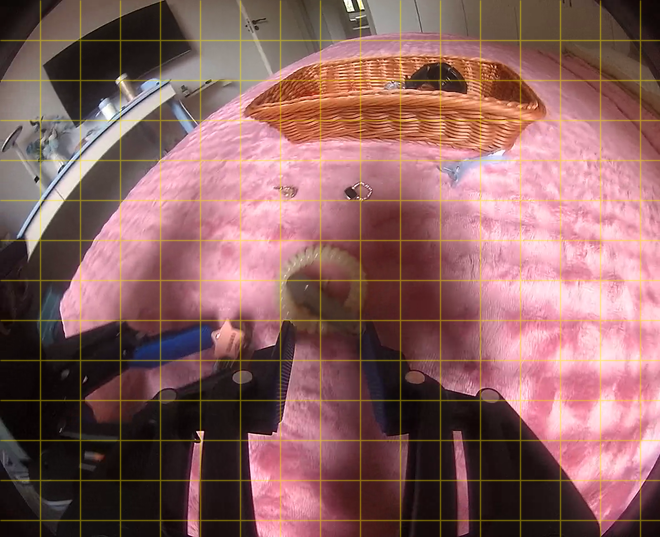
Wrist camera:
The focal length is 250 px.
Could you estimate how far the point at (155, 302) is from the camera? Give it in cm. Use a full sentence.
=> Relative to the camera, the point at (155, 302) sits at a depth of 18.0 centimeters.
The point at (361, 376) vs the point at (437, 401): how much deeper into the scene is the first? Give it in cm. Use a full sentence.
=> Compared with the point at (437, 401), the point at (361, 376) is farther from the lens by 4.9 centimeters.
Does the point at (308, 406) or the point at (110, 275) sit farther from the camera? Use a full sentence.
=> Given the point at (308, 406) and the point at (110, 275), the farther one from the lens is the point at (110, 275).
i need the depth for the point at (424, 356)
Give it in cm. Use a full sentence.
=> From where the picture was taken, the point at (424, 356) is about 11.1 centimeters away.
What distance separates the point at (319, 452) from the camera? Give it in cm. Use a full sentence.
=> Seen from the camera, the point at (319, 452) lies at a depth of 9.6 centimeters.
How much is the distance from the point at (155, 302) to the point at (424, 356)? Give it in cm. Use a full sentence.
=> Taking depth into account, the point at (155, 302) and the point at (424, 356) are 20.7 centimeters apart.
